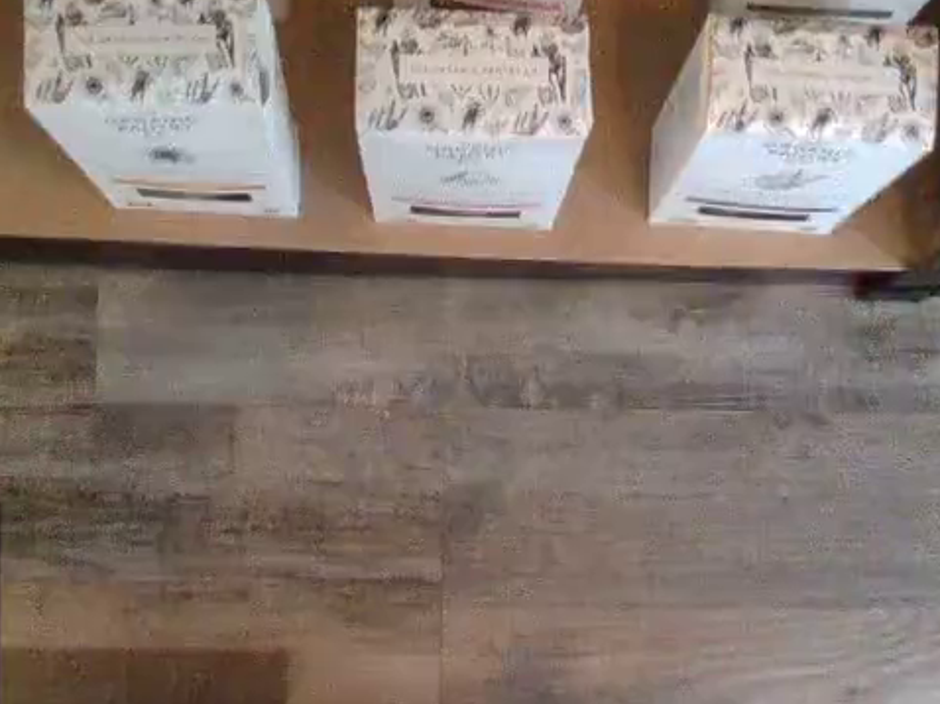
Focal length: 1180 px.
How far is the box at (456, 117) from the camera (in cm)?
61.0
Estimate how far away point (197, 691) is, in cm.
83.3
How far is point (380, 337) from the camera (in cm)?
85.5
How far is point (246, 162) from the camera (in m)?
0.688
